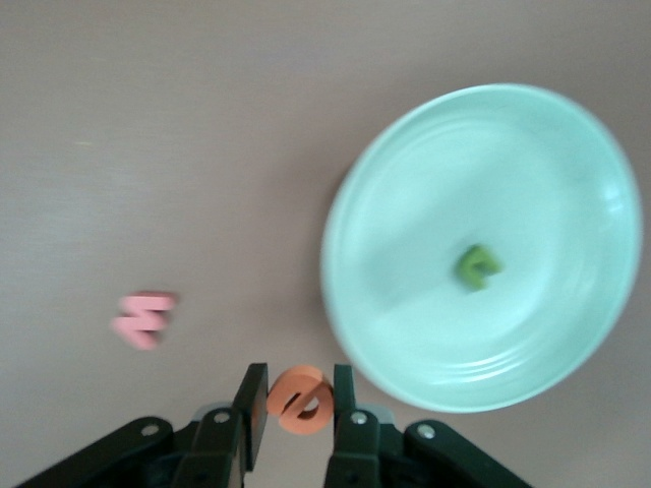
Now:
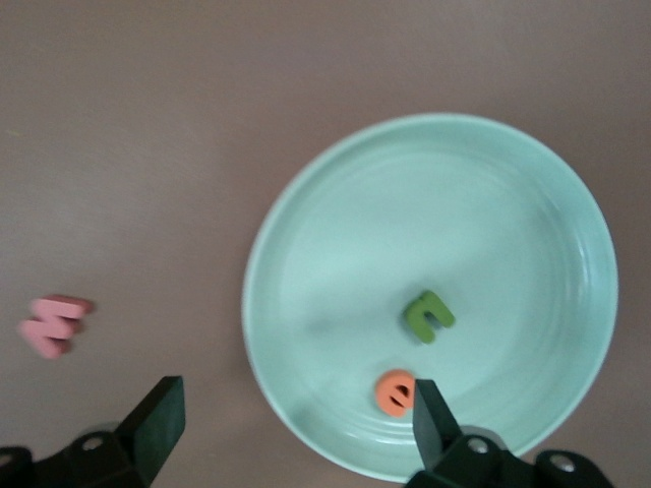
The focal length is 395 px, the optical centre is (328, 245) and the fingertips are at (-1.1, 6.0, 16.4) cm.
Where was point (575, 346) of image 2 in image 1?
[602, 275]
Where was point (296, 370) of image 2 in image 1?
[372, 323]
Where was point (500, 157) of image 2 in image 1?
[528, 118]
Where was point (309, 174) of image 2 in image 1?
[375, 153]
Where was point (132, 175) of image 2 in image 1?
[198, 174]
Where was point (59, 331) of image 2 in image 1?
[149, 323]
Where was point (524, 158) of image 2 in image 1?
[549, 117]
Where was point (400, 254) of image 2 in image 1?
[448, 216]
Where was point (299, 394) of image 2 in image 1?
[377, 346]
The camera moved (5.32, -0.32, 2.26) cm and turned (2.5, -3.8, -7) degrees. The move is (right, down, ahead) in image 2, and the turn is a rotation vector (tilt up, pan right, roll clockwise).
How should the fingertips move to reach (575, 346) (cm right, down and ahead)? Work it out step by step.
Same point in image 1: (602, 275)
Lens distortion: small
Corrected for the turn = (602, 275) rotated by (-2.5, 3.8, 7) degrees = (637, 331)
Shift in x = 637 - 575 = 62 px
Pixels from centre = 637 - 328 = 309 px
Depth = (focal length * move right - pixels from centre * move ahead) / shift = (395 * 5.32 - 309 * 2.26) / 62 = (2101.4 - 698.34) / 62 = 1403.06 / 62 = 22.6 cm
Right of the camera ≈ 14.3 cm
Down from the camera ≈ 5.8 cm
Offset = (right, down, depth) - fingertips = (14.3, 5.8, 22.6) - (-1.1, 6.0, 16.4) = (15.4, -0.2, 6.2) cm
Would closing now pinch that exact spot? no
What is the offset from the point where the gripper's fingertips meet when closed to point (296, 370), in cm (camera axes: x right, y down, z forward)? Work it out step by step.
Same point in image 1: (372, 323)
Lens distortion: small
Corrected for the turn = (372, 323) rotated by (-2.5, 3.8, 7) degrees = (388, 348)
Shift in x = 388 - 296 = 92 px
Pixels from centre = 388 - 328 = 60 px
Depth = (focal length * move right - pixels from centre * move ahead) / shift = (395 * 5.32 - 60 * 2.26) / 92 = (2101.4 - 135.6) / 92 = 1965.8 / 92 = 21.4 cm
Right of the camera = (x - centre x) * depth / focal length = (296 - 328) * 21.4 / 395 = -1.7 cm
Down from the camera = (y - centre y) * depth / focal length = (370 - 245) * 21.4 / 395 = 6.8 cm
Offset = (right, down, depth) - fingertips = (-1.7, 6.8, 21.4) - (-1.1, 6.0, 16.4) = (-0.6, 0.8, 5.0) cm
Would closing now pinch that exact spot? no
